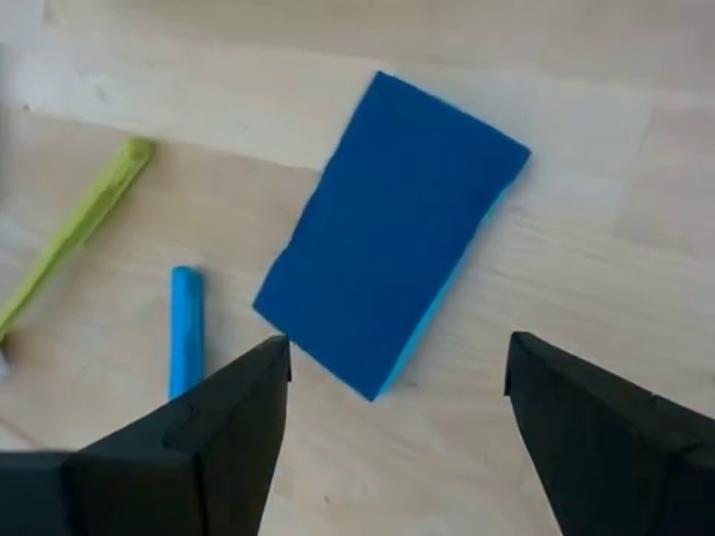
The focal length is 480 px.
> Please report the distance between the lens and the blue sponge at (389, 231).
The camera is 17.4 cm from the blue sponge at (389, 231).
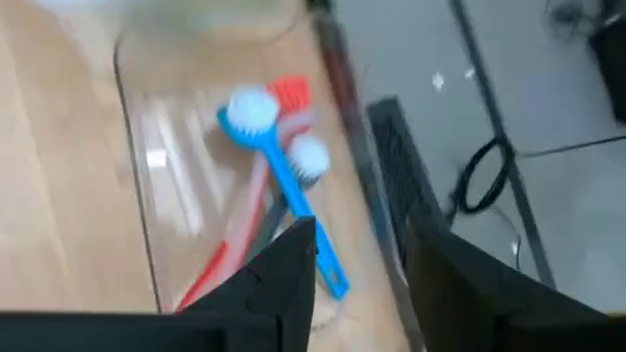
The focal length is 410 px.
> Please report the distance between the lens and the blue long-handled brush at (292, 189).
The camera is 32.0 cm from the blue long-handled brush at (292, 189).
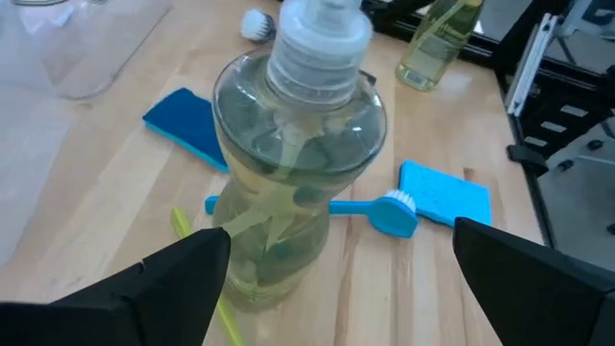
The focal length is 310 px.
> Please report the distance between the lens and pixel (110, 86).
The camera is 33.8 cm from pixel (110, 86).
